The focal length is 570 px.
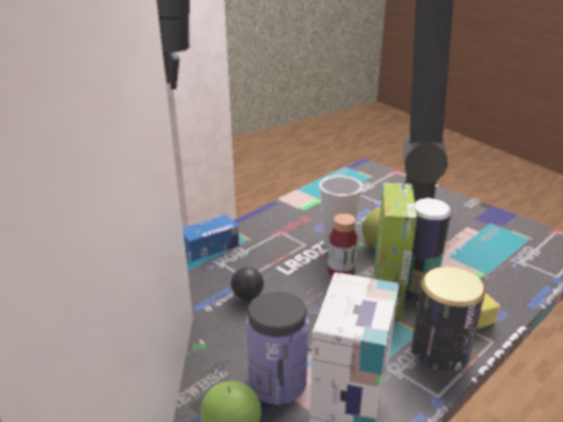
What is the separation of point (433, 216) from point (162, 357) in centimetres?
39.7

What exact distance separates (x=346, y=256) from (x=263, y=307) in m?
0.25

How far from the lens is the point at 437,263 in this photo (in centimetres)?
79.5

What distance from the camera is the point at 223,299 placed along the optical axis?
0.82m

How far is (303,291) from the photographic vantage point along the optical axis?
0.83 meters

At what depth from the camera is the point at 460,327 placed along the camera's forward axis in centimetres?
64.9

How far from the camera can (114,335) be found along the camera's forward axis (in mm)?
411

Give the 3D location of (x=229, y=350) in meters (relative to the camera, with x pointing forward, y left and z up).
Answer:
(0.723, 0.066, -0.180)

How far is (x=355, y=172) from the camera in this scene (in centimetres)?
118.3

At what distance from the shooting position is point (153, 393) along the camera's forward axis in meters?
0.53

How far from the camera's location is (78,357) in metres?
0.34

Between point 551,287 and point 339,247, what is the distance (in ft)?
1.06

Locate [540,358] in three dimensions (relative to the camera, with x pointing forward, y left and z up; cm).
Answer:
(195.7, -91.1, -51.8)

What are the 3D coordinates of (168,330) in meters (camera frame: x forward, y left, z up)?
(0.607, 0.122, -0.129)

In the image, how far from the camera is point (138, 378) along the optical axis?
0.48m
